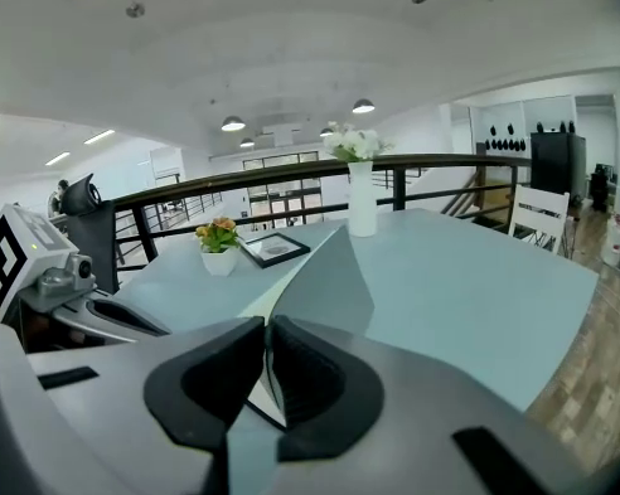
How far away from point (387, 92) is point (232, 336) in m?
6.097

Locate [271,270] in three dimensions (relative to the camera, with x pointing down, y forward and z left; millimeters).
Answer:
(58, 468, 95)

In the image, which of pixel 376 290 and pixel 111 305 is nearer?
pixel 111 305

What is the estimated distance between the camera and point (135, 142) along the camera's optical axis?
3295 mm

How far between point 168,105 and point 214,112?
1.274 metres

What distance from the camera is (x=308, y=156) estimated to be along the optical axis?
244.81 inches

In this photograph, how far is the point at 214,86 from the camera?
2.955 meters

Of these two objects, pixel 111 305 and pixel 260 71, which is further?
pixel 260 71

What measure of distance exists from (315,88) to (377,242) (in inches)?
200.11

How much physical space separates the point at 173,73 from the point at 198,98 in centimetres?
93.6

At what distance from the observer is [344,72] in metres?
3.472

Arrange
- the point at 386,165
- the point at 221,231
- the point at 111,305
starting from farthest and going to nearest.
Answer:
the point at 386,165, the point at 221,231, the point at 111,305

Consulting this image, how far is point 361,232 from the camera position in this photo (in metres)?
0.626

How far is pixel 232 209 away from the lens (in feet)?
18.444

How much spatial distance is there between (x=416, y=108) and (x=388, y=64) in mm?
1283

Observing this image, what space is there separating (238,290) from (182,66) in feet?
14.705

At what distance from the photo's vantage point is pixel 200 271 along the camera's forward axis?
47.4 centimetres

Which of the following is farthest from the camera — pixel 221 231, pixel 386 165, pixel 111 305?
pixel 386 165

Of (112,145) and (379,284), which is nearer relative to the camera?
(379,284)

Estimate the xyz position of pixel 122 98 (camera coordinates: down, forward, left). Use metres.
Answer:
(-2.305, 1.523, 2.858)

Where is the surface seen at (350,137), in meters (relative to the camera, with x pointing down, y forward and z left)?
(-0.311, 0.498, -0.128)

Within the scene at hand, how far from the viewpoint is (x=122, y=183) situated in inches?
137.31

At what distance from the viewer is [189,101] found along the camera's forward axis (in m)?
3.097
